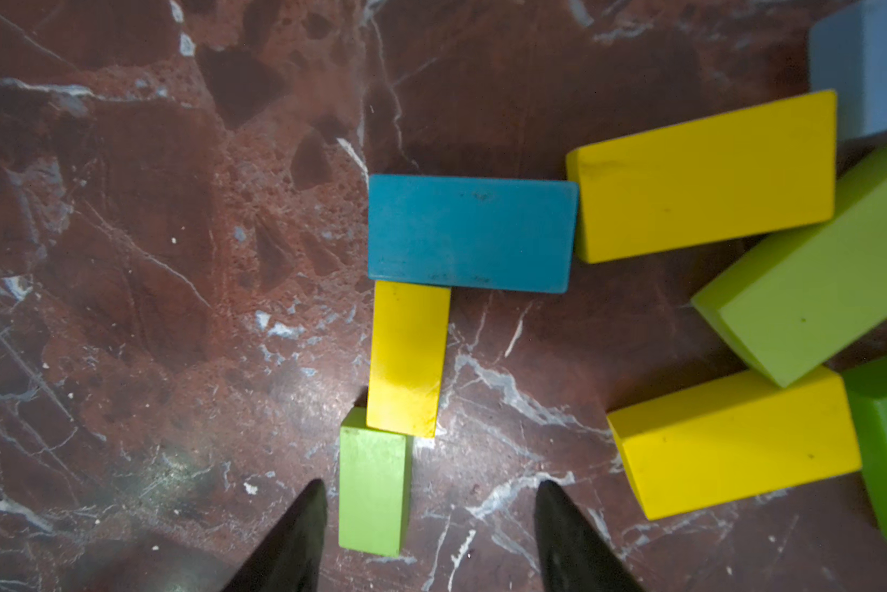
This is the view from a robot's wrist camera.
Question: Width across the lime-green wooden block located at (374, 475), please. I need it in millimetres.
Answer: 26mm, roughly.

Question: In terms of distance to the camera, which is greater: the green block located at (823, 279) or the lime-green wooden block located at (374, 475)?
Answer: The lime-green wooden block is the more distant one.

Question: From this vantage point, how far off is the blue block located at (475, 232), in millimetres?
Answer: Close to 106mm.

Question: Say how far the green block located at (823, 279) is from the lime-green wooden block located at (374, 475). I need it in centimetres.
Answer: Around 14.5cm, point to point.

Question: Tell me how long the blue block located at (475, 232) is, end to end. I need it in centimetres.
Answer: close to 6.0cm

